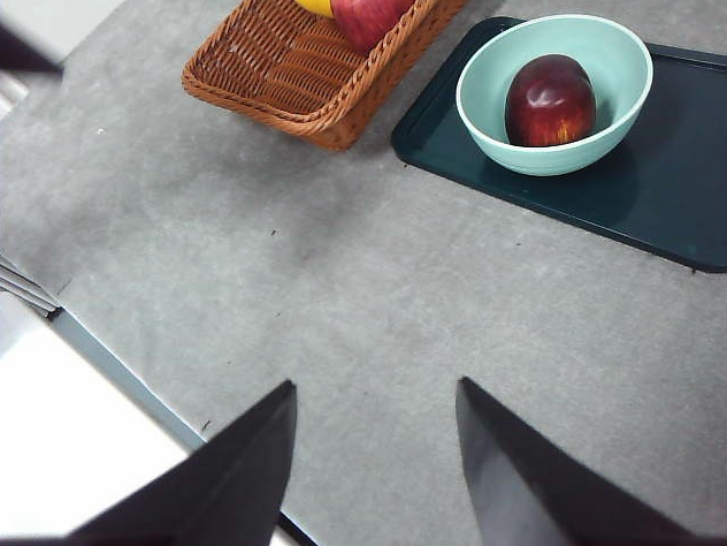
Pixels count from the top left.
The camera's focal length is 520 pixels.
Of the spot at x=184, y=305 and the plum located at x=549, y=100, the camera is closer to the plum located at x=549, y=100.
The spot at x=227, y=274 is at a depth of 42.6 cm.
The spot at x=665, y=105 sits 36.2 cm from the camera.
